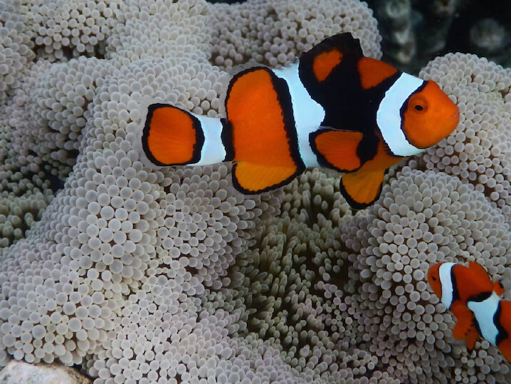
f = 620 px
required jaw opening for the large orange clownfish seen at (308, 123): 0.04 metres
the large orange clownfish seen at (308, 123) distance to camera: 0.16 metres
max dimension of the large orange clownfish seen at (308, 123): 0.08 metres
